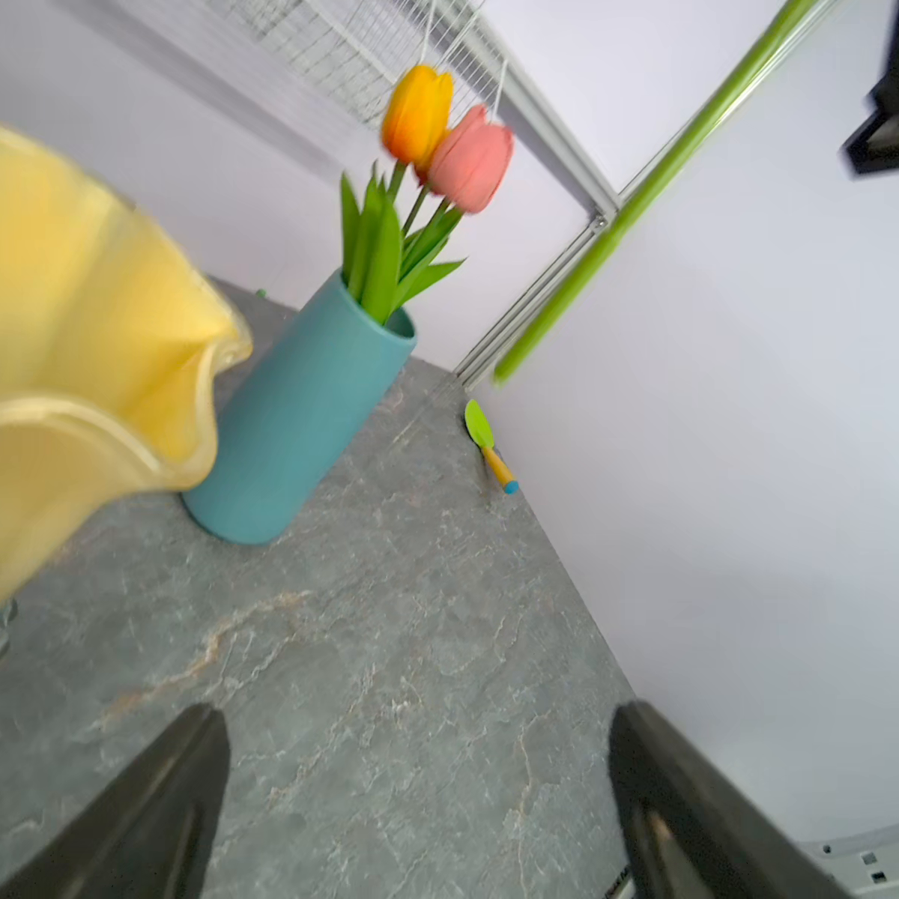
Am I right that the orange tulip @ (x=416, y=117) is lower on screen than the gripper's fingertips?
no
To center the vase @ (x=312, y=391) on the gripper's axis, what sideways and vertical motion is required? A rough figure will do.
left by 7 cm, down by 4 cm
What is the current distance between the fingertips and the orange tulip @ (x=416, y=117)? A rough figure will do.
27 cm
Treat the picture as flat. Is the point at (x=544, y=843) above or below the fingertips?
below
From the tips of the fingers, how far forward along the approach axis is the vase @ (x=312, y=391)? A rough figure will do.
26 cm
